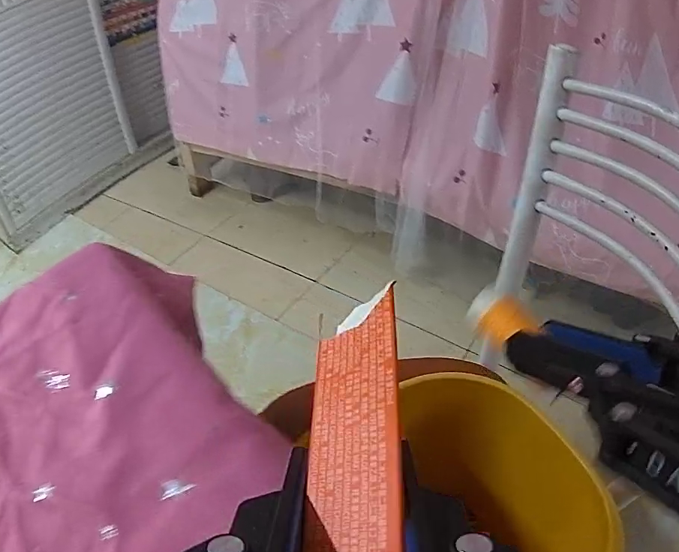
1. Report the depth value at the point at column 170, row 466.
About 18.2 centimetres.
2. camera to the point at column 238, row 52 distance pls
About 131.4 centimetres.
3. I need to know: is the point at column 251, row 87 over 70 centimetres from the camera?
Yes.
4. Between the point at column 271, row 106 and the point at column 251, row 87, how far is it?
About 9.7 centimetres.
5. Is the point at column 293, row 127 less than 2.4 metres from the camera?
Yes.
